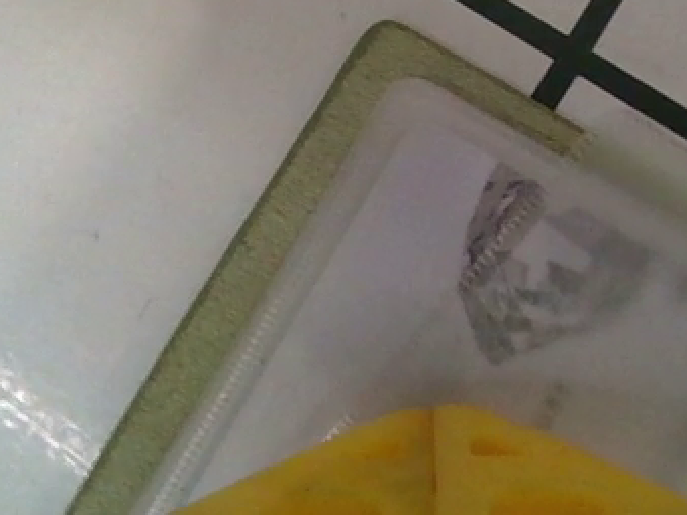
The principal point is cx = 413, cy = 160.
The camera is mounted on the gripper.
[request] Measured from the camera, what are the coordinates of the card along x forward, y left, z up? Please use cm.
[reply] 10.2, -1.7, -1.4
